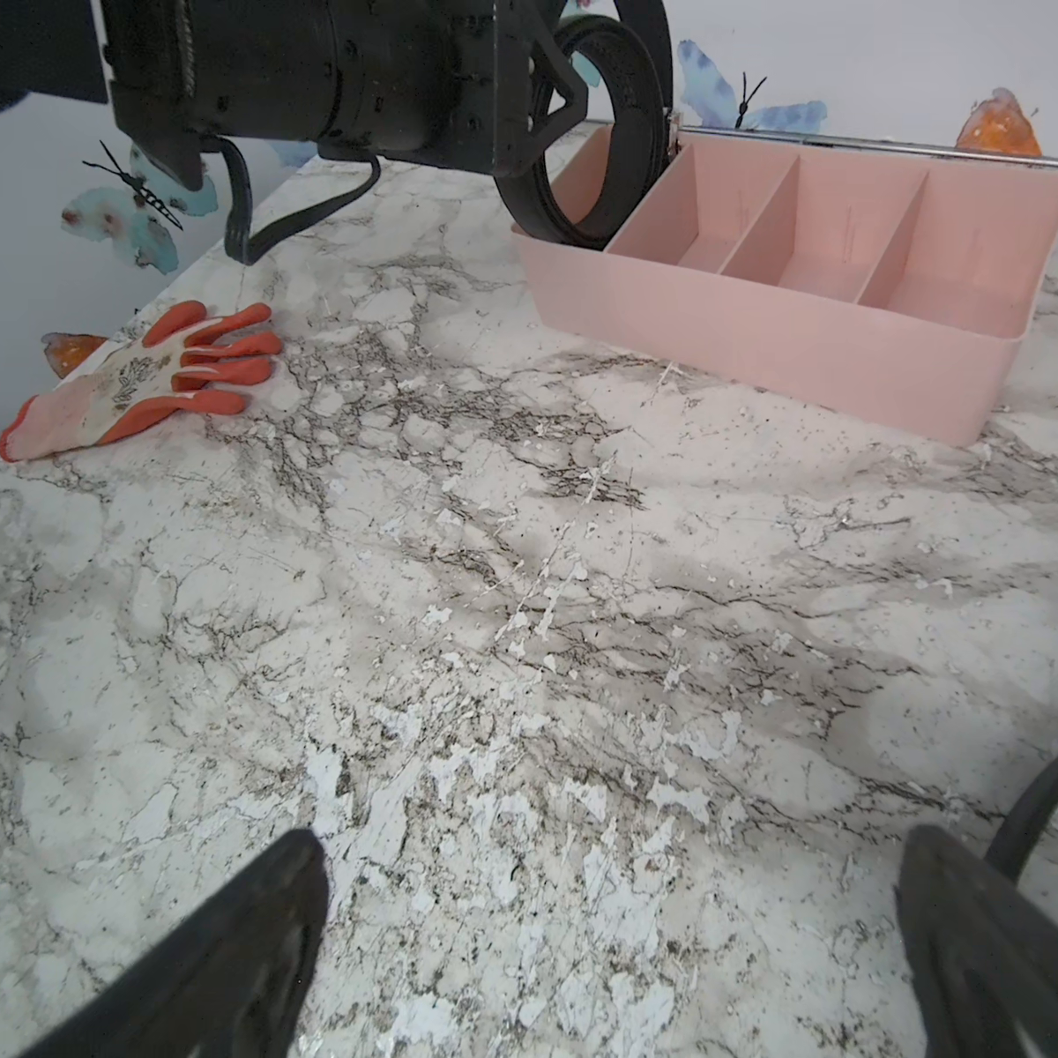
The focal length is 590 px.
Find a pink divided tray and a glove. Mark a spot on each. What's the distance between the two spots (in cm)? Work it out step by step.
Pink divided tray: pixel (778, 339), depth ≈ 31.8 cm
Glove: pixel (129, 395), depth ≈ 45.9 cm
Gap across the image ≈ 46.1 cm
Depth gap = 45.9 − 31.8 = 14.1 cm
Total distance = √(gap across the image² + depth gap²) = √(46.1² + 14.1²) = 48.2 cm
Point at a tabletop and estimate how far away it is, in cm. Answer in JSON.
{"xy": [478, 689], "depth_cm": 29.9}
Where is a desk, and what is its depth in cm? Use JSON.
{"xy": [478, 595], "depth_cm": 32.6}
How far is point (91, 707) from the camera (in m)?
0.344
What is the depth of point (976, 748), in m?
0.240
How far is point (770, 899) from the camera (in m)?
0.229
